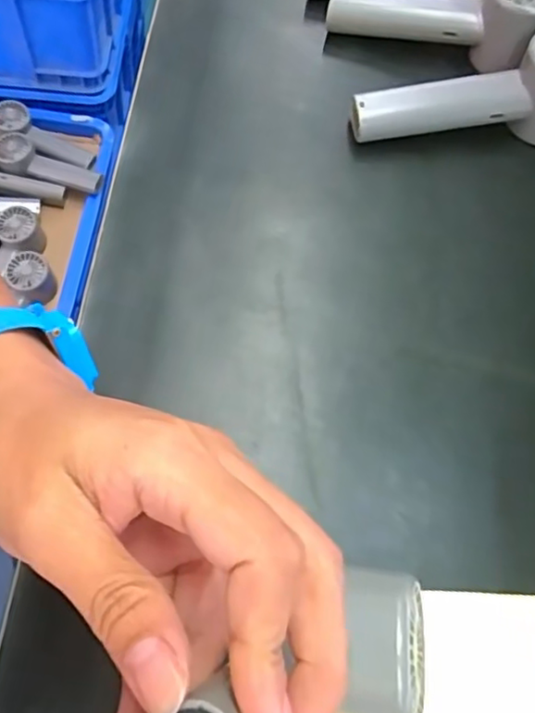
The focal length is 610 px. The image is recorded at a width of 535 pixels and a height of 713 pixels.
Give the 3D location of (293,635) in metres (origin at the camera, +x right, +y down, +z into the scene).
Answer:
(0.006, 0.068, 0.159)

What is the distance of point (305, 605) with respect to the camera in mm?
162

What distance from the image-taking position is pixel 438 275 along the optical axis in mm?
373

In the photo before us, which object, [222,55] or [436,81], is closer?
[436,81]

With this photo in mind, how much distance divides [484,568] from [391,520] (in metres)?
0.05

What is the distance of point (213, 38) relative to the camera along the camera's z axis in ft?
1.46

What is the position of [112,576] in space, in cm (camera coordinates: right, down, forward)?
(-4.0, 5.5, 15.6)

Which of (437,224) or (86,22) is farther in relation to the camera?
(86,22)

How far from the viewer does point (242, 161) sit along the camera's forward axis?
0.41 meters

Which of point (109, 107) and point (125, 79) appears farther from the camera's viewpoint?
point (125, 79)

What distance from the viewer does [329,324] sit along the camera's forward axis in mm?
353

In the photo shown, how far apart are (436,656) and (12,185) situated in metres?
0.77

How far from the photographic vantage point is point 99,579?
0.508 feet

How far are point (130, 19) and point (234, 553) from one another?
3.805 ft

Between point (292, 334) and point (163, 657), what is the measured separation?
0.739ft

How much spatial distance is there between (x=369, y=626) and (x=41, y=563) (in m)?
0.14

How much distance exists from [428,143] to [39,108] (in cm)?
69.6

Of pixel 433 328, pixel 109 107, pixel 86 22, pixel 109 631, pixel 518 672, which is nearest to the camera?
pixel 109 631

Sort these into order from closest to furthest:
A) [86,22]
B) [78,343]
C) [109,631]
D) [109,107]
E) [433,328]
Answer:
[109,631] < [78,343] < [433,328] < [86,22] < [109,107]

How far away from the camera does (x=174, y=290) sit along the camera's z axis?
0.36 meters

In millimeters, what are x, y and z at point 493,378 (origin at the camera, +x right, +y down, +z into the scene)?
(122, 10, 348)

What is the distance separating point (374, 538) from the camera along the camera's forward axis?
313 mm

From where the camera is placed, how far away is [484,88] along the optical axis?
0.39 metres
